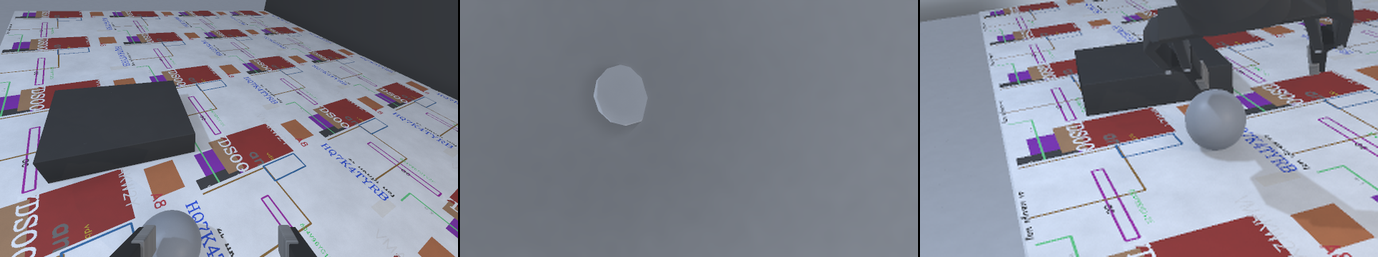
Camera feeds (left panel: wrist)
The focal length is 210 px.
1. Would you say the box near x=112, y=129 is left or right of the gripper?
Left
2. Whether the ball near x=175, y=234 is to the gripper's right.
No
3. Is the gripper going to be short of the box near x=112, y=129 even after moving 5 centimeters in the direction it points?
Yes
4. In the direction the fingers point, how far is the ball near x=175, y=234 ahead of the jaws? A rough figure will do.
2 centimeters
